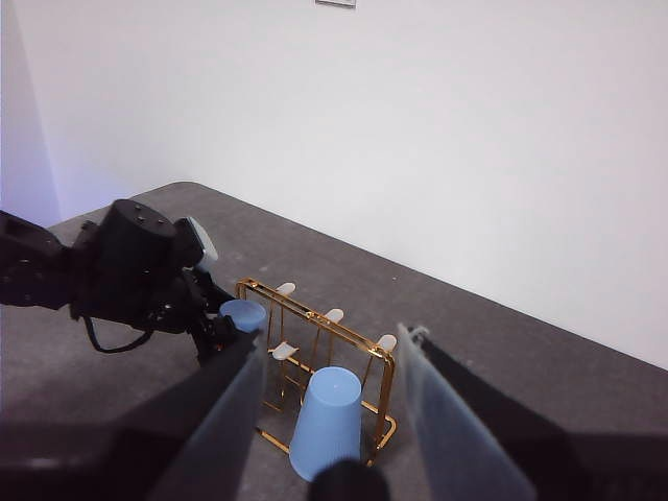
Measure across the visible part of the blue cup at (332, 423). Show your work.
Physical span ≈ 6.7 cm
Opposite edges: (298, 422), (360, 425)
Span in pixels = sqrt((360 - 298)^2 + (425 - 422)^2) = 62 px
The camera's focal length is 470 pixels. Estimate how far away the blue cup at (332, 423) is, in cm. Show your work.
Distance from the camera = focal length * physical span / span in pixels = 470 * 6.7 / 62 = 50.8 cm
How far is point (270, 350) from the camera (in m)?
0.726
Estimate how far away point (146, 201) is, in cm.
107.6
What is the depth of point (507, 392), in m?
0.708
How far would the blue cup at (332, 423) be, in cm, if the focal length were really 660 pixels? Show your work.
Distance from the camera = focal length * physical span / span in pixels = 660 * 6.7 / 62 = 71.3 cm
